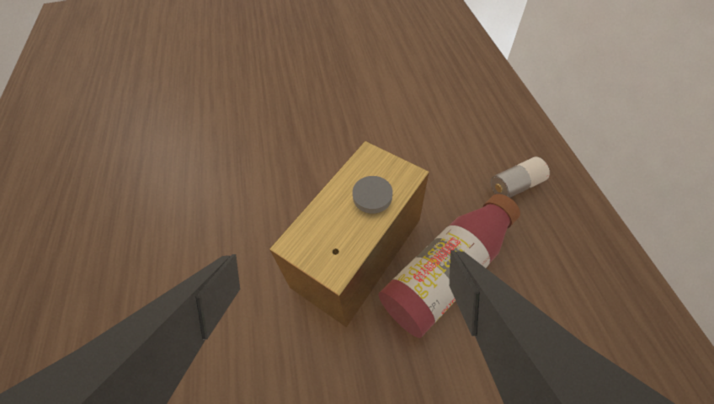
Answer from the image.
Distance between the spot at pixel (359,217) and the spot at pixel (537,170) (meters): 0.197 meters
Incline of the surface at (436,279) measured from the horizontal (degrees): 12°
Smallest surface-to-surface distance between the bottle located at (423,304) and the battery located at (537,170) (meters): 0.019 meters
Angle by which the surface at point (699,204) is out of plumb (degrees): 0°
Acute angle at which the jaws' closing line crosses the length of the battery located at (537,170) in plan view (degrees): 26°
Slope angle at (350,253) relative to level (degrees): 0°
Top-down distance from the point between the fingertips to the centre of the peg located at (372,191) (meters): 0.105 meters
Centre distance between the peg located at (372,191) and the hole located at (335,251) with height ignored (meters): 0.054 meters
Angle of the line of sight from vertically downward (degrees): 34°
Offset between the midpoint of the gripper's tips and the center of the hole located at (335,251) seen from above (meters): 0.060 meters
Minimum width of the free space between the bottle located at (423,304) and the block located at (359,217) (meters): 0.011 meters
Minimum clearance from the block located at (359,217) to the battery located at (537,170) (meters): 0.082 meters
